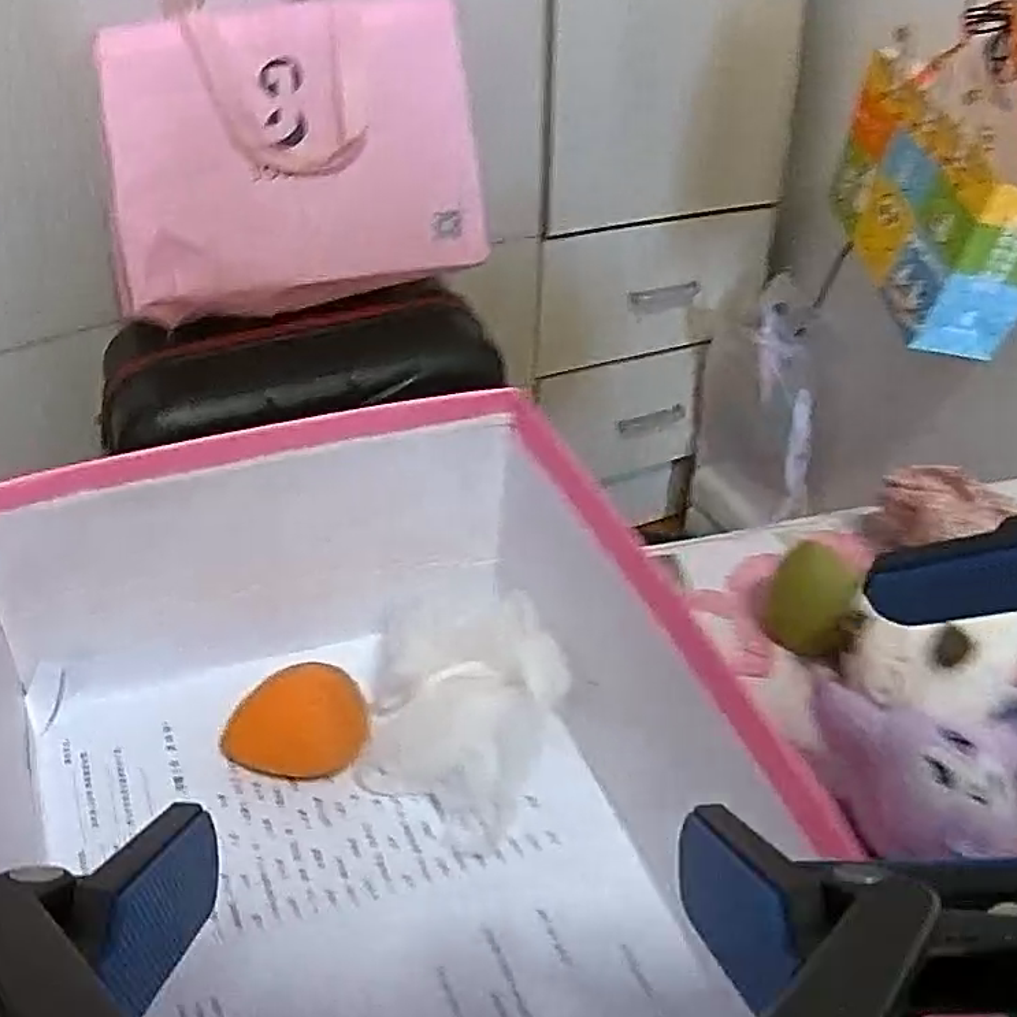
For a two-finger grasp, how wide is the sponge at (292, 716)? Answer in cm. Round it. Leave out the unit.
5

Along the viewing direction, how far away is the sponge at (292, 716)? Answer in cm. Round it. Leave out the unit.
35

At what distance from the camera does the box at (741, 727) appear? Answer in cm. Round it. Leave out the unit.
26

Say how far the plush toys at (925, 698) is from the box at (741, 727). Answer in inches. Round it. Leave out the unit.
5

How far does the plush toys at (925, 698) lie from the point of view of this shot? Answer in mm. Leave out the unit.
342

